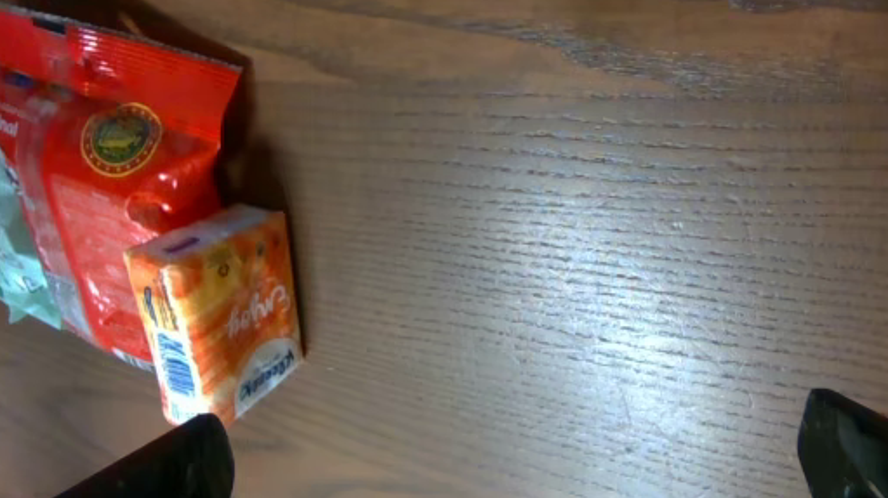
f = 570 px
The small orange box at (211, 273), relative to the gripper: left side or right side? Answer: Left.
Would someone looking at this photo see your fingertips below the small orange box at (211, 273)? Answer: Yes.
